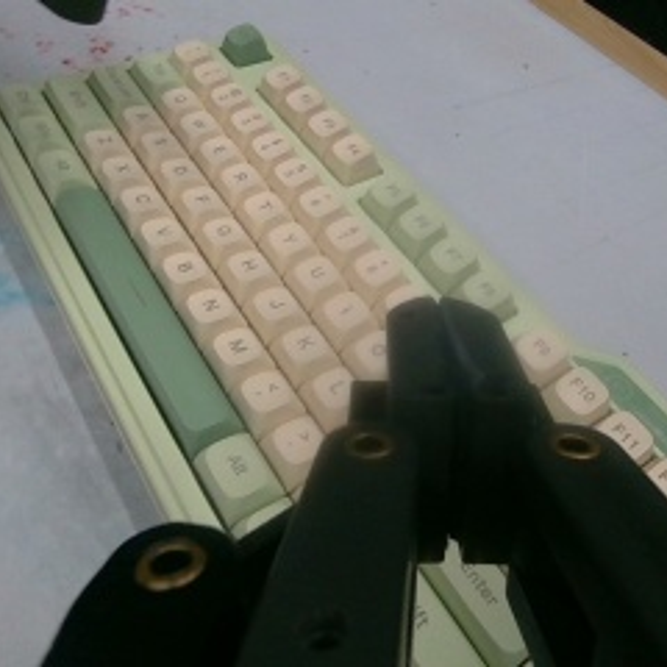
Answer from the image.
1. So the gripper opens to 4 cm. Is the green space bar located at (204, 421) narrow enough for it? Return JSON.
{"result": true}
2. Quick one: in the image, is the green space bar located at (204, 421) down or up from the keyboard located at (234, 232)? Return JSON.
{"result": "down"}
